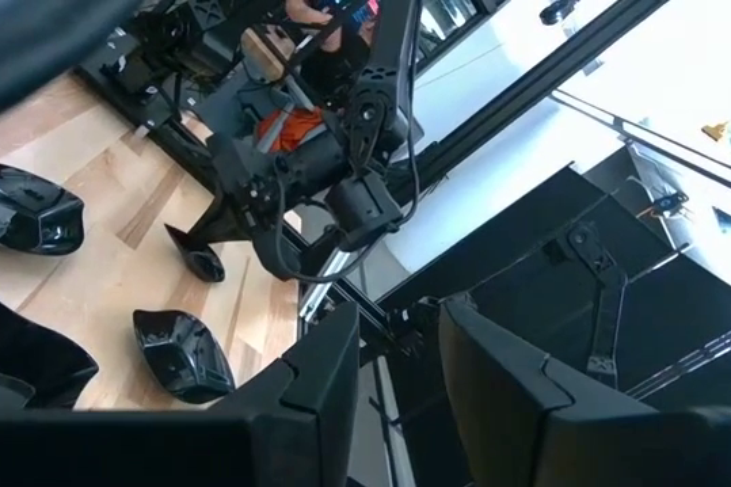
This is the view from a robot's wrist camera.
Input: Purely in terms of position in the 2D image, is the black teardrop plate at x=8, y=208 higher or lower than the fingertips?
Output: Higher.
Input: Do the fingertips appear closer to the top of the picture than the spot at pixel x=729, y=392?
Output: Yes.
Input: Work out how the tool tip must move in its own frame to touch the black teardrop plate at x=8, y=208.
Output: Left: 10.6 inches; down: 1.0 inches; forward: 8.3 inches.
